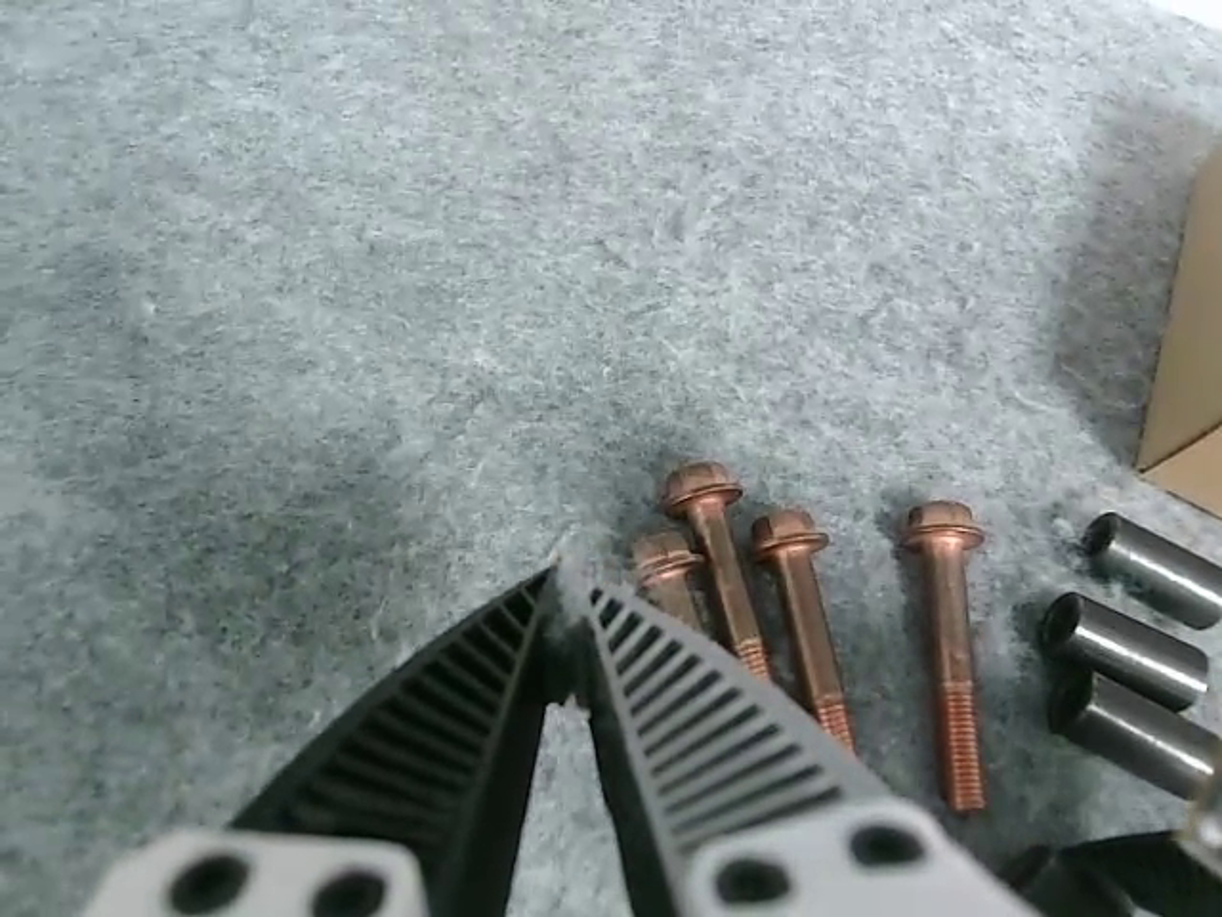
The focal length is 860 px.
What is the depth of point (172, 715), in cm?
18.6
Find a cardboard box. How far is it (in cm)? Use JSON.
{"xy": [1180, 440], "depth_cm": 23.7}
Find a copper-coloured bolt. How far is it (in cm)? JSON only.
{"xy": [787, 539], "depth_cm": 21.2}
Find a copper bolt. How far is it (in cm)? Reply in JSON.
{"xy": [944, 530], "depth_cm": 22.3}
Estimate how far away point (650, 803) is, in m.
0.08
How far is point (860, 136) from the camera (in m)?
0.30
